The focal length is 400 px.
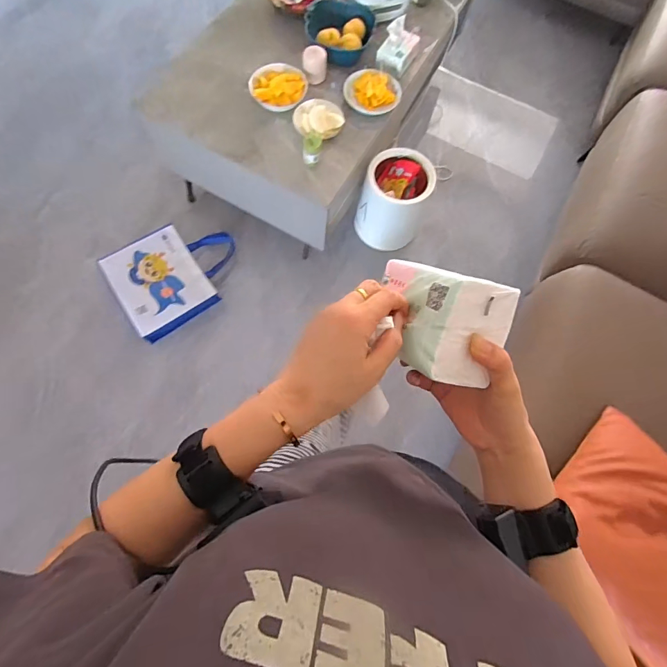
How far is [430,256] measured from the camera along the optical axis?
1.702 metres

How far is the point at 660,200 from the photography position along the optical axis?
106.1 centimetres

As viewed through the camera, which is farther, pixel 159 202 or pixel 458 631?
pixel 159 202

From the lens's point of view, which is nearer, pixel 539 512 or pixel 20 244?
pixel 539 512

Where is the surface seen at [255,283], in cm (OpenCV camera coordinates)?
(-30.6, -20.3, 154.7)

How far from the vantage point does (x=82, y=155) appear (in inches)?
72.95

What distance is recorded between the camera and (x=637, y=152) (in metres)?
1.118

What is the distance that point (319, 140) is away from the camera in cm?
109.5

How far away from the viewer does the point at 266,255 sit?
155.1 cm

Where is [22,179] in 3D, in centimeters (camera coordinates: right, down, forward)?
(-143.8, -71.8, 177.4)

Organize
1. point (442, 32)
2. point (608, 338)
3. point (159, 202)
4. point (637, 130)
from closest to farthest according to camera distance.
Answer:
point (608, 338) → point (637, 130) → point (442, 32) → point (159, 202)

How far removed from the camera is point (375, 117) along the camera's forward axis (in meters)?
1.225

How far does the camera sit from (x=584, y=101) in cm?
168.6

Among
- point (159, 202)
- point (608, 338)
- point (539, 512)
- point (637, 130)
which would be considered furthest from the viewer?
point (159, 202)

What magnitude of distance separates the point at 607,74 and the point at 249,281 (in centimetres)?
173.7

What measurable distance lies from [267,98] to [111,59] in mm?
1580

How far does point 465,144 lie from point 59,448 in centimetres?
203.0

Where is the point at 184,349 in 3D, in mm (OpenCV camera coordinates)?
(-546, 46, 1465)

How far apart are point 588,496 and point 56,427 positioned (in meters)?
1.548

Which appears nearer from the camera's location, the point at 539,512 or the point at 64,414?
the point at 539,512

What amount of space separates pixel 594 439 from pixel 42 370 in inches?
67.89

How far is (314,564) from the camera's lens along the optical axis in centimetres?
23.4

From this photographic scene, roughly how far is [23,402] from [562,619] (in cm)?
172.8
